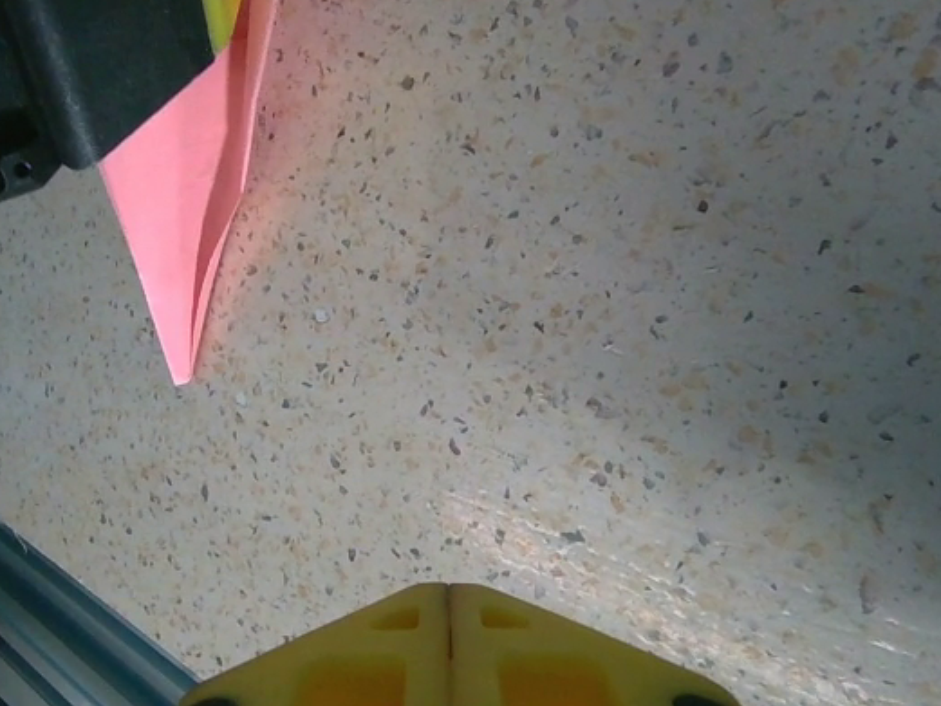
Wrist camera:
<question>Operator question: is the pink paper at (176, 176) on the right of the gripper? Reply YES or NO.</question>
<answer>NO</answer>
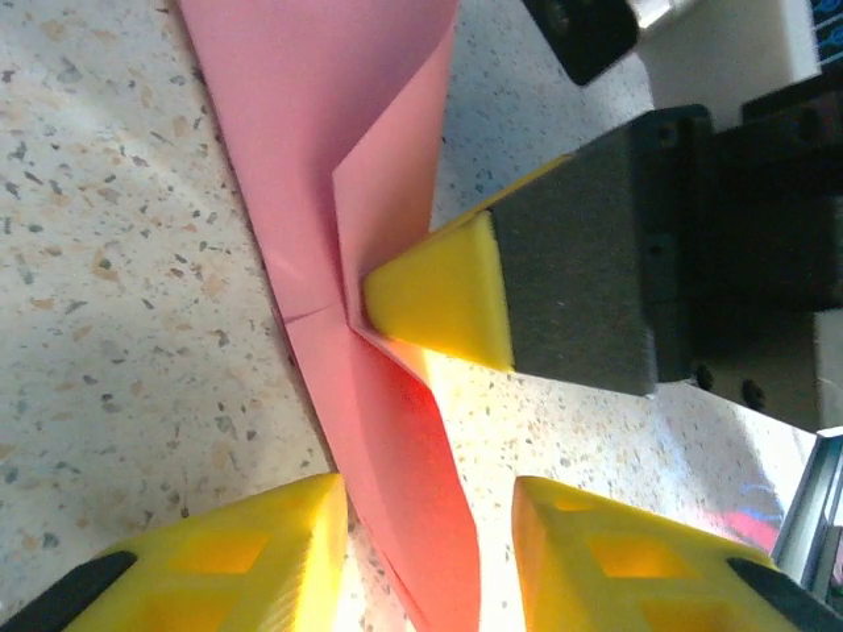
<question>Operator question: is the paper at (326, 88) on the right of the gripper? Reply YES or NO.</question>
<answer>NO</answer>
